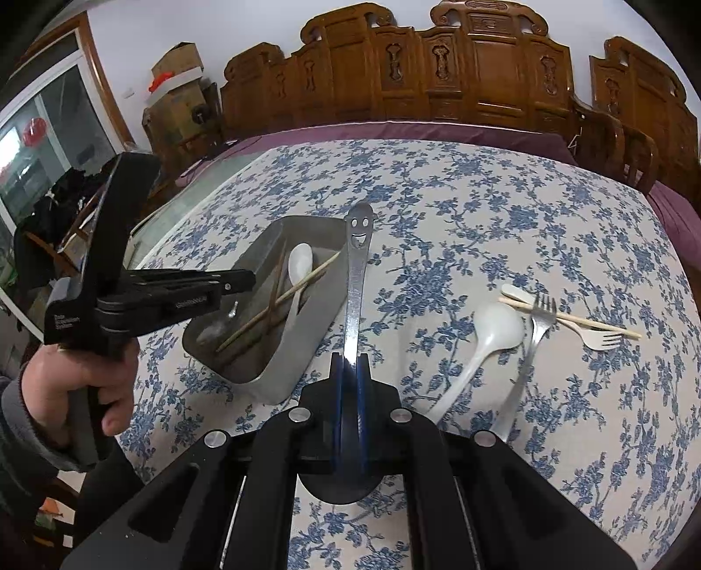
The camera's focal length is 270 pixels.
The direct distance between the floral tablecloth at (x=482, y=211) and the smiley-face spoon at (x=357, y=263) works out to 290 millimetres.
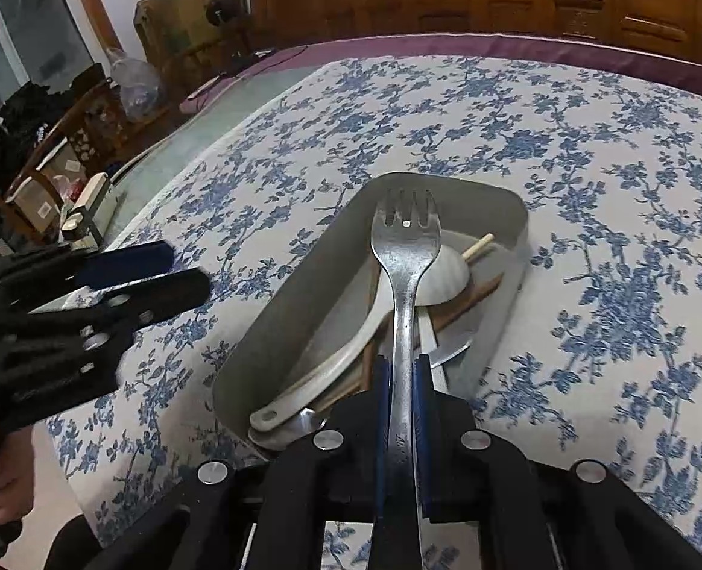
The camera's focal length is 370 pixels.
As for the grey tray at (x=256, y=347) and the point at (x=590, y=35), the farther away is the point at (x=590, y=35).
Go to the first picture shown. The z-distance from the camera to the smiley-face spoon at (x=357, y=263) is 147 millimetres.
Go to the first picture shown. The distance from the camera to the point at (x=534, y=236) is 291 millimetres.
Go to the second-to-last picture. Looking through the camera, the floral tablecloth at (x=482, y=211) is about 343 millimetres away.
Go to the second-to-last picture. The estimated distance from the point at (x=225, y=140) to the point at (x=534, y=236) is 2059 millimetres.
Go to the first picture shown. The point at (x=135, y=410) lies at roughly 250 millimetres from the camera.
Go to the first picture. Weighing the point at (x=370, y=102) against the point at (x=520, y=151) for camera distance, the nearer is the point at (x=520, y=151).
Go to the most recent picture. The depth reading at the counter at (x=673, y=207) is 224 millimetres.
